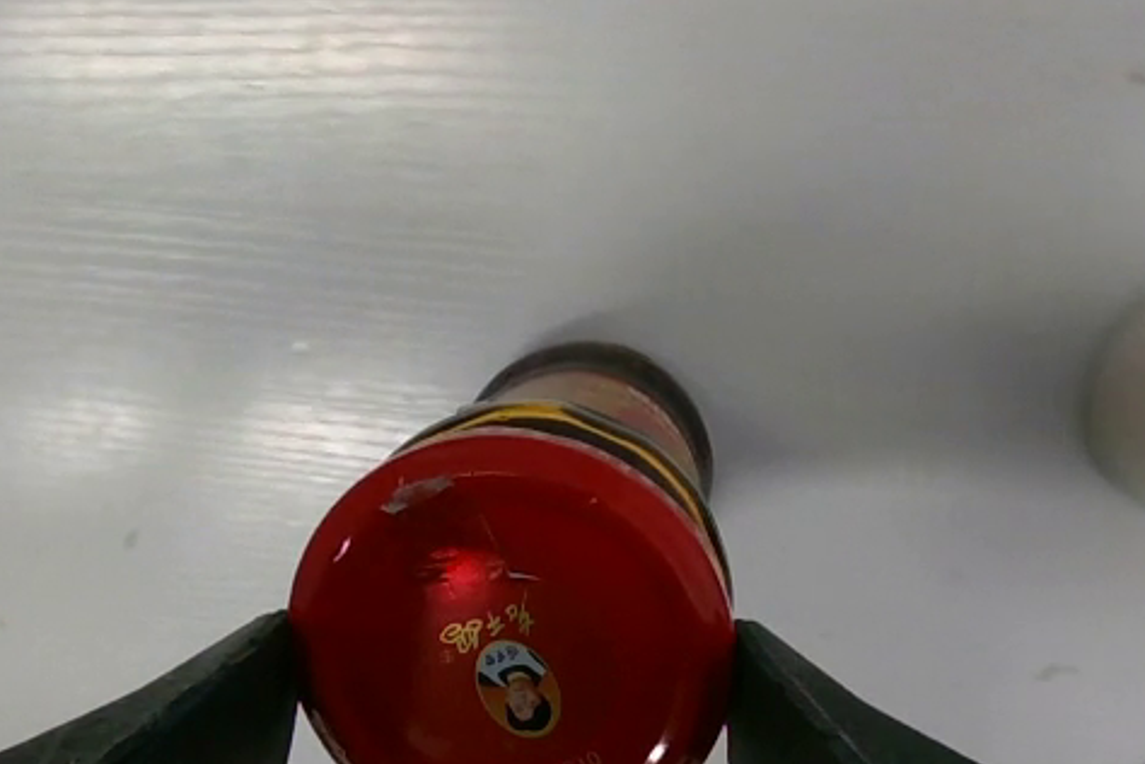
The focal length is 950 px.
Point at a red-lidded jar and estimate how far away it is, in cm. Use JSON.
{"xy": [510, 610], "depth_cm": 13.1}
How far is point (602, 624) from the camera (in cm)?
12.9
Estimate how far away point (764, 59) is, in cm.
22.6
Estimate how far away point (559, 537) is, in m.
0.13
